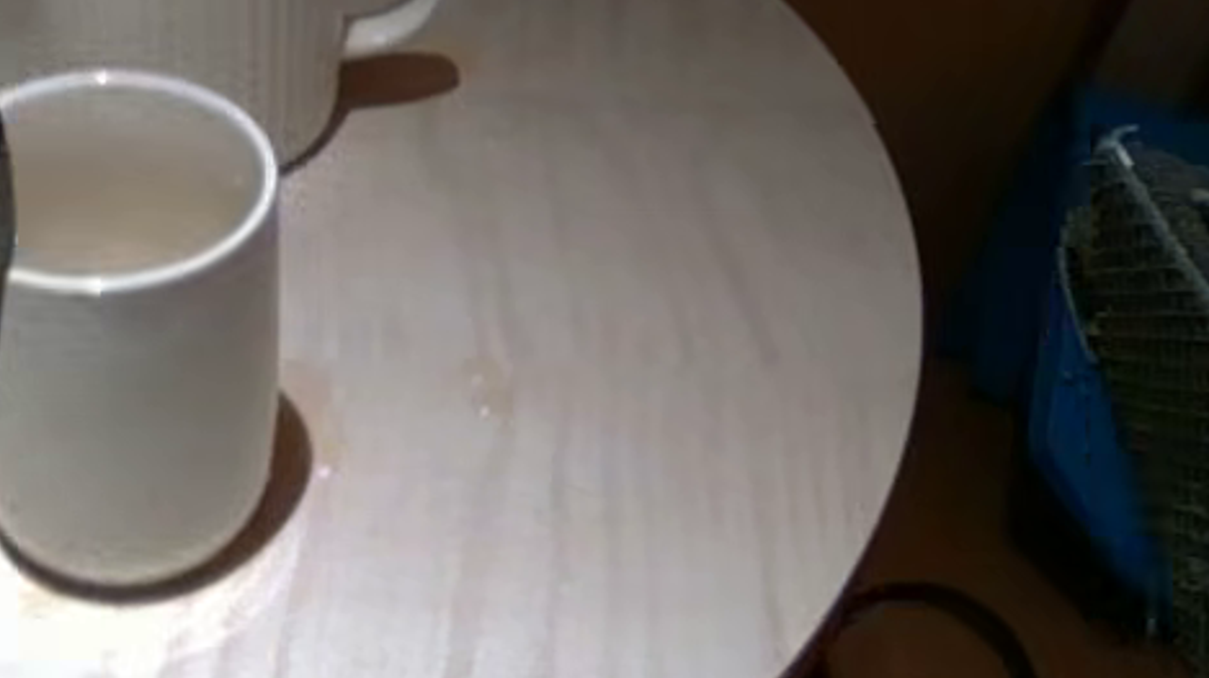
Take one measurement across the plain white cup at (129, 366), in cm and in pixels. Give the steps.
Real size: about 11.7 cm
Edge pixels: (122, 587), (140, 71)
Apparent size = sqrt((140 - 122)^2 + (587 - 71)^2) = 516 px
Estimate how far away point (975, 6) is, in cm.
88.1
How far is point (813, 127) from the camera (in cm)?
54.3
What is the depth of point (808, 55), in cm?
57.7
